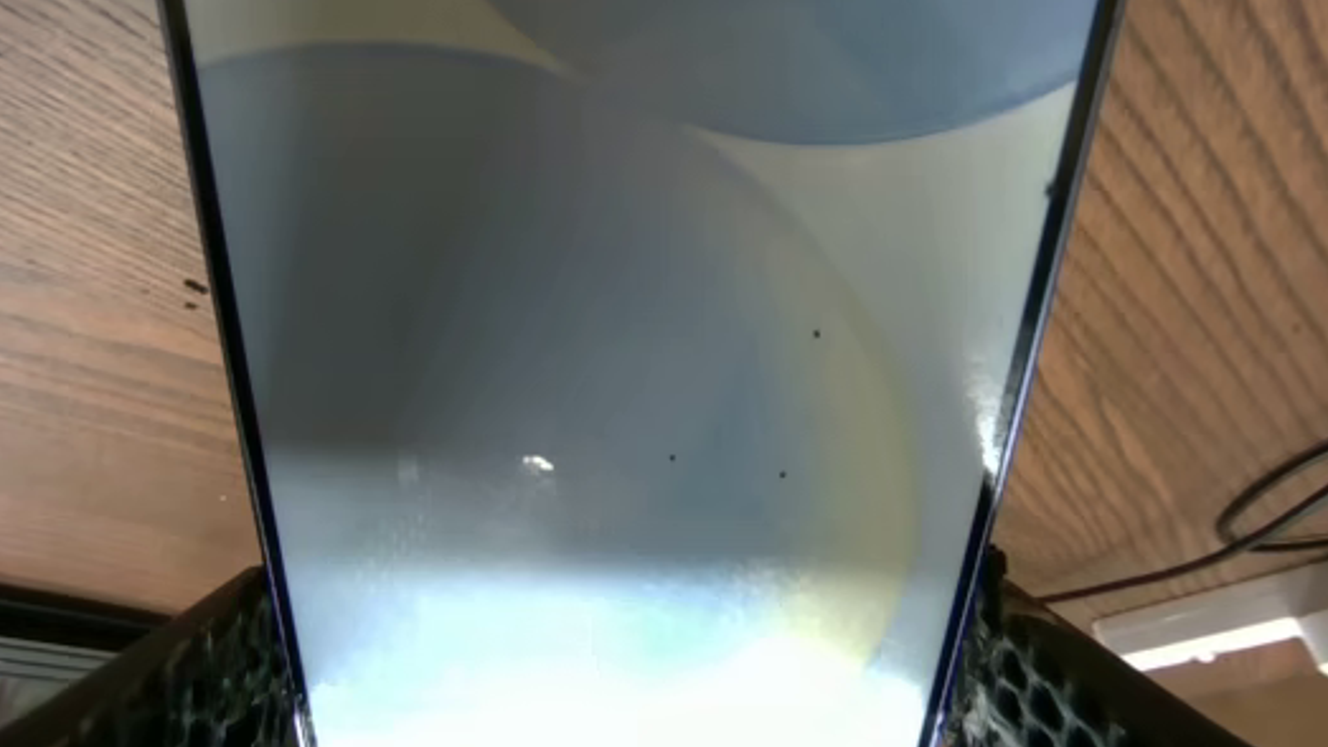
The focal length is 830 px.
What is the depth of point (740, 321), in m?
0.073
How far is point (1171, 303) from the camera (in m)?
0.230
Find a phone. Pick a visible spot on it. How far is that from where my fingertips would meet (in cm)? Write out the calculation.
Where the fingertips would meet: pixel (631, 616), depth ≈ 9.5 cm
Phone: pixel (633, 123), depth ≈ 6.6 cm
Forward = object depth − fingertip depth = 6.6 − 9.5 = -2.9 cm
Right of the fingertips ≈ 0.0 cm
Down from the fingertips ≈ -5.0 cm
Straight-line distance = √(forward² + right² + down²) = √((-2.9)² + 0.0² + (-5.0)²) = 5.8 cm
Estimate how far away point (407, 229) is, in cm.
6.9
